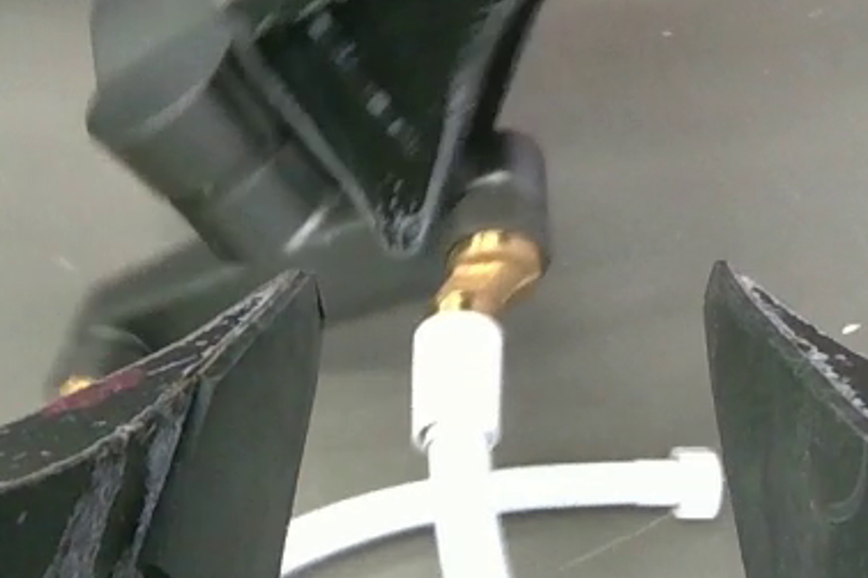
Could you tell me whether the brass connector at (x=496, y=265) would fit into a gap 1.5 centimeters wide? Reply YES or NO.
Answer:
NO
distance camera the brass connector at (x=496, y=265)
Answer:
~23.6 centimeters
